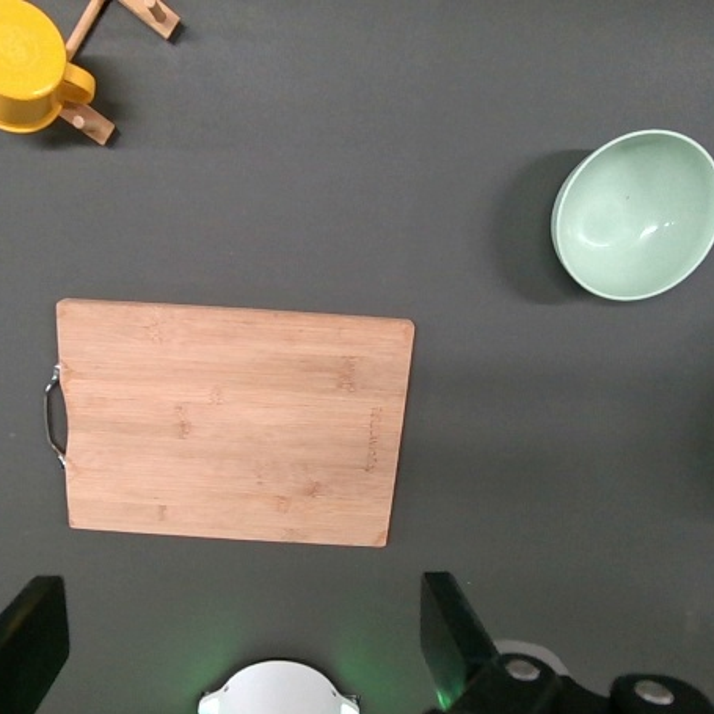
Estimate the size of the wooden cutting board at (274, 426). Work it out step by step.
Physical span ≈ 32.6 cm
Endpoints: (67, 413), (401, 434)
Apparent span = sqrt((401 - 67)^2 + (434 - 413)^2) = 335 px
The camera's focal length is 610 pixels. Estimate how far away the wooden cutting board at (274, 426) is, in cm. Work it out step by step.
Distance from the camera = focal length * physical span / apparent span = 610 * 32.6 / 335 = 59.4 cm
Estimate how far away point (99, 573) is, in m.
0.661
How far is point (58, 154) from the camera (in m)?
0.531
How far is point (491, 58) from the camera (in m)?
0.505
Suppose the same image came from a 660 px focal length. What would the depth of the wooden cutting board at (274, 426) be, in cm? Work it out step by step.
Distance from the camera = focal length * physical span / apparent span = 660 * 32.6 / 335 = 64.2 cm
